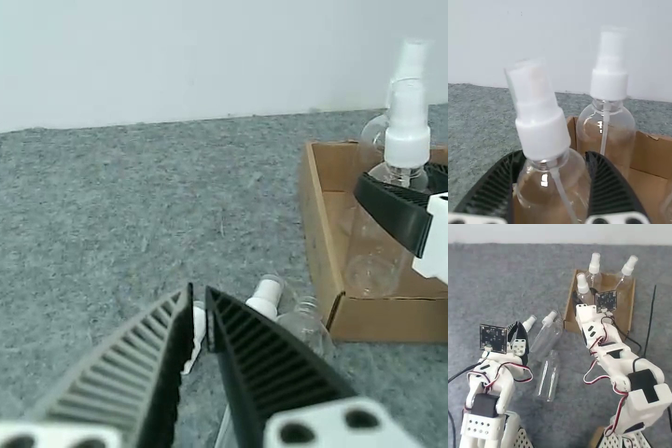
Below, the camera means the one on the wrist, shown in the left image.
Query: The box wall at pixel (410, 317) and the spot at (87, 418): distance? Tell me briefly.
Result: Going straight from the box wall at pixel (410, 317) to the spot at (87, 418) covers 21.6 cm.
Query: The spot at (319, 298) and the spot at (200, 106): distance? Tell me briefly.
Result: Going straight from the spot at (319, 298) to the spot at (200, 106) covers 27.5 cm.
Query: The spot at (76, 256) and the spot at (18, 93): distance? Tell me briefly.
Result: Going straight from the spot at (76, 256) to the spot at (18, 93) covers 20.7 cm.
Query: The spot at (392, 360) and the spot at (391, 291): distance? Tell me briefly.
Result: Going straight from the spot at (392, 360) to the spot at (391, 291) covers 5.0 cm.
